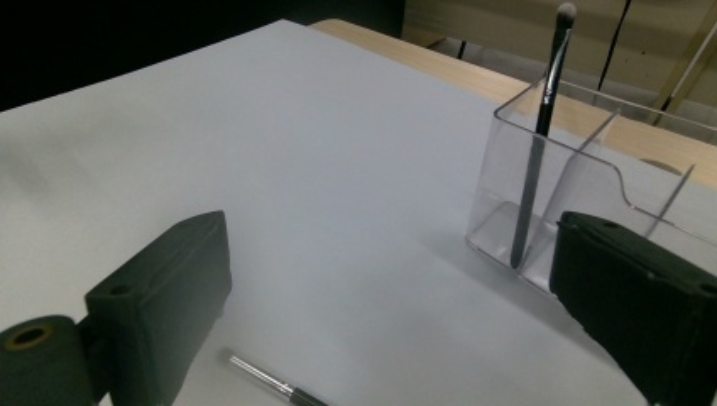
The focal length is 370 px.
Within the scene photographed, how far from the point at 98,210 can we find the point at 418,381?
10.89 inches

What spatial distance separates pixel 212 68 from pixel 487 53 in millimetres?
1838

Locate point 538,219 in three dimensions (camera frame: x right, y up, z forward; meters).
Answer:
(0.098, -0.009, 0.199)

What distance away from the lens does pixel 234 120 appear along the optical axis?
0.38 m

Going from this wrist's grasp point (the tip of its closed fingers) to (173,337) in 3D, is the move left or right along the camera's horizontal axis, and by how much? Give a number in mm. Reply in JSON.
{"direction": "left", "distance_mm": 40}

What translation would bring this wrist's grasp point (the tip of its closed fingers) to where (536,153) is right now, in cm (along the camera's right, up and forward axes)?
(7.9, 3.0, 6.6)

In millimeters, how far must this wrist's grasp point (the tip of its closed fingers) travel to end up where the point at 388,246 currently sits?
146

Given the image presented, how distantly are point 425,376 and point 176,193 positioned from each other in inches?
9.41

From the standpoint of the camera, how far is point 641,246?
3.01 inches

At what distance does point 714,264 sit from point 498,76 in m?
0.37

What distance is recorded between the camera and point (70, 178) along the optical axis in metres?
0.33

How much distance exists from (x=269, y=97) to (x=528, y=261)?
319 millimetres

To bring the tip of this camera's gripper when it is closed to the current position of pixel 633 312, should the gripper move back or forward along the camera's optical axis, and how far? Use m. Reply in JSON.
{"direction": "back", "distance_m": 0.040}

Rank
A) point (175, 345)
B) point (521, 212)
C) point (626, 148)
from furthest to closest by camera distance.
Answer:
point (626, 148) → point (521, 212) → point (175, 345)

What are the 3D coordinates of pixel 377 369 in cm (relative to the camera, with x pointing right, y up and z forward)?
(1.1, -9.0, 19.7)

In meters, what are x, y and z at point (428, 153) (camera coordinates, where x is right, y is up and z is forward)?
(0.063, 0.043, 0.327)

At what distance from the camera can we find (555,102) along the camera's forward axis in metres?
0.21

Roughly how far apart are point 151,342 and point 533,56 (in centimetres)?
158.7

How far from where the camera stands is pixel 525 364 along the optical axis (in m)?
0.20

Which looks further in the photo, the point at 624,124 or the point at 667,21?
the point at 667,21

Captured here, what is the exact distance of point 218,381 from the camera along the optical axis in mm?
196

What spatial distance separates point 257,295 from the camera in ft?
0.76

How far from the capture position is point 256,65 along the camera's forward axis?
1.557 ft

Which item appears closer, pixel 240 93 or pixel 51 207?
pixel 51 207

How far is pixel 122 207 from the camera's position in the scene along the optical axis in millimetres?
296

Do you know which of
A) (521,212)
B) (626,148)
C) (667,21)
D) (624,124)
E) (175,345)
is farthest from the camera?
(667,21)

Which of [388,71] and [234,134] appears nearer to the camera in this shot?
[234,134]
